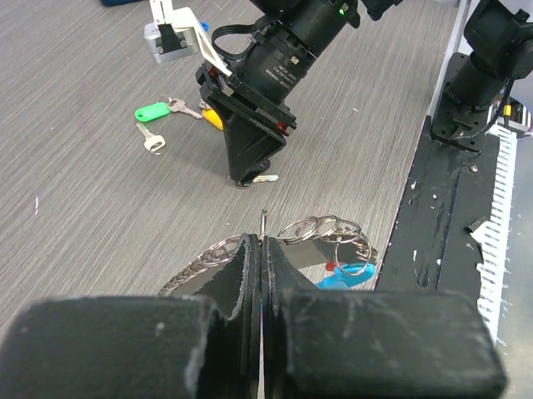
Side of the plain key at pixel (151,140) the gripper is on (as seen in the image): right
Looking at the gripper, you'd find the green-tagged key at pixel (151,110) off to the left in this shot.
